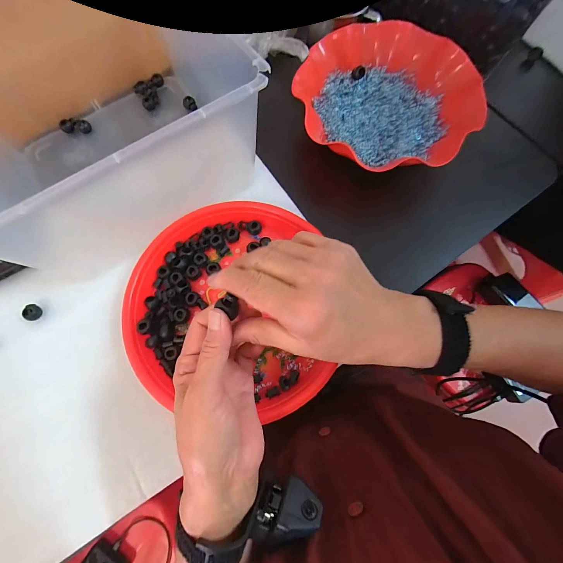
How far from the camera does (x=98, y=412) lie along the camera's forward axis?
0.313 metres

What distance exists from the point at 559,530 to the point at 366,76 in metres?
0.496

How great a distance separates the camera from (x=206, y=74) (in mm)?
450

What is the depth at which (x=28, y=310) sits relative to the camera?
33.3 cm

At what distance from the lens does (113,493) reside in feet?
0.946

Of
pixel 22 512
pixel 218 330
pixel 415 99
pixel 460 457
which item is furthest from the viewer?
pixel 415 99

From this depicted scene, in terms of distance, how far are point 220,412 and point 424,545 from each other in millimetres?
147

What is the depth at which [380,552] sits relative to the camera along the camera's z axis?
0.186 m

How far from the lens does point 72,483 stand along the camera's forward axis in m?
0.293

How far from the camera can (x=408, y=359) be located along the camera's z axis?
0.656ft

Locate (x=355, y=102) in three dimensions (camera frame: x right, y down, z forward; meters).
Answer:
(0.104, -0.252, 0.407)

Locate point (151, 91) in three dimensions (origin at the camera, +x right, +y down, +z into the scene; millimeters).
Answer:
(-195, -285, 435)

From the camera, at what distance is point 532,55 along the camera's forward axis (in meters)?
0.455

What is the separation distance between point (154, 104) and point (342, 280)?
1.397 feet

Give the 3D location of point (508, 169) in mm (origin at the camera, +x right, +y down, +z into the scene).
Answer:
(323, -160, 411)

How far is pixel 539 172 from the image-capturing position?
40.1 cm

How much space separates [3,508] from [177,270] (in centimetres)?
28.7

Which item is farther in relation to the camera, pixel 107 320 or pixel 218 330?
pixel 107 320

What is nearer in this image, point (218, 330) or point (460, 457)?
point (218, 330)

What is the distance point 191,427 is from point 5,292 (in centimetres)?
32.3

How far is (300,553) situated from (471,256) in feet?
4.600

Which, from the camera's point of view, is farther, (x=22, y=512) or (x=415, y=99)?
(x=415, y=99)

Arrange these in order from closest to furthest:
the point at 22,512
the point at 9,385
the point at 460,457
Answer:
the point at 460,457
the point at 22,512
the point at 9,385
